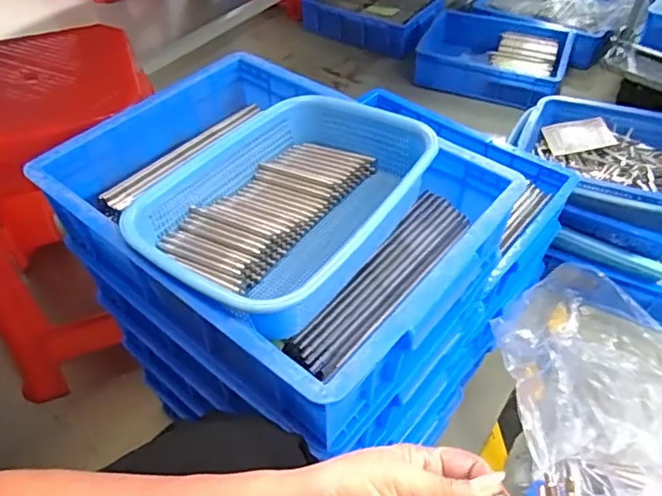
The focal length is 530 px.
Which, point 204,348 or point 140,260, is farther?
point 204,348

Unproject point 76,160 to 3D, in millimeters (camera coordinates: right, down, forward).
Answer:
(-263, -90, 552)

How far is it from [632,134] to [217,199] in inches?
32.32

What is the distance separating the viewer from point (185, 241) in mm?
510

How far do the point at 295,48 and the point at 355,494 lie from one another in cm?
164.4

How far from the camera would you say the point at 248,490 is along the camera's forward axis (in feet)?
1.003

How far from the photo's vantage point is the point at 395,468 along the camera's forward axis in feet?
0.981

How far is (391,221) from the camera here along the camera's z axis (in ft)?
1.778

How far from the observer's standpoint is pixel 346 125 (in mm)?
600

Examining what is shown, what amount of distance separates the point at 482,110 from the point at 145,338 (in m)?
1.235

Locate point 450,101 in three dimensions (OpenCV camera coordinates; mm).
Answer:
(353, -433, 1579)

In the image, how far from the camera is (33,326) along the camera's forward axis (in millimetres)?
827

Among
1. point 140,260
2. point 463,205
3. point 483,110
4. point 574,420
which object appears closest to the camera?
point 140,260

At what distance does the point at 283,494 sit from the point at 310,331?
18.1cm

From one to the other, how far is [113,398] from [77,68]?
54.9cm

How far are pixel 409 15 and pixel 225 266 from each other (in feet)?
4.947

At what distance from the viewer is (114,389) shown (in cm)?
93.5

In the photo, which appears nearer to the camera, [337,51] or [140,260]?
[140,260]

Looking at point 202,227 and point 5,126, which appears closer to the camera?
point 202,227

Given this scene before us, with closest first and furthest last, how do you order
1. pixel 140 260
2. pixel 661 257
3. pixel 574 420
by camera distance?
pixel 140 260 < pixel 574 420 < pixel 661 257

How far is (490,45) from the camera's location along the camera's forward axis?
165.8cm

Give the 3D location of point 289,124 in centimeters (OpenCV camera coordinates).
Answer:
(-4.8, -14.1, 60.9)

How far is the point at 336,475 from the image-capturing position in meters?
0.299
